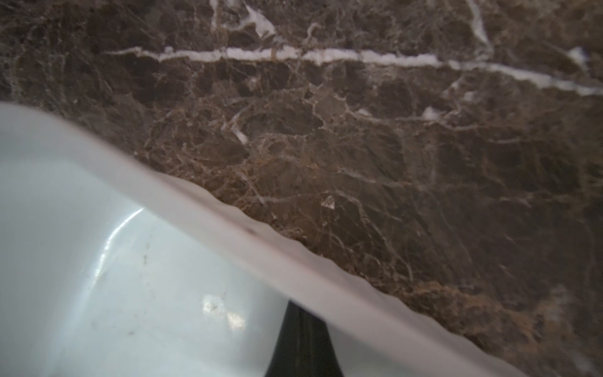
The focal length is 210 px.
[request] Not the pixel distance, the real one: how far is the spot at <365, 45> from the spot at <414, 166>?
[reply] 6.1cm
[request] Work out how far the spot at <346, 137> is from the camera's viewpoint.
[reply] 10.4cm
[request] Give me the range from the camera to the spot at <472, 307>.
[reply] 9.7cm
[request] Where along the depth axis is the spot at <508, 262>, counting from the camera?
[reply] 9.7cm
